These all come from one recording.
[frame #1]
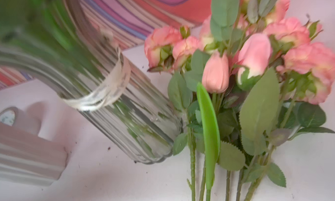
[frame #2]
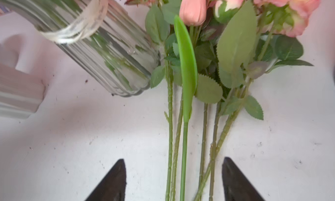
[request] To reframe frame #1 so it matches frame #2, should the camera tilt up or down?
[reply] Down.
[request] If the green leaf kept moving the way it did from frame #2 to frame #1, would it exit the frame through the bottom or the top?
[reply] The bottom.
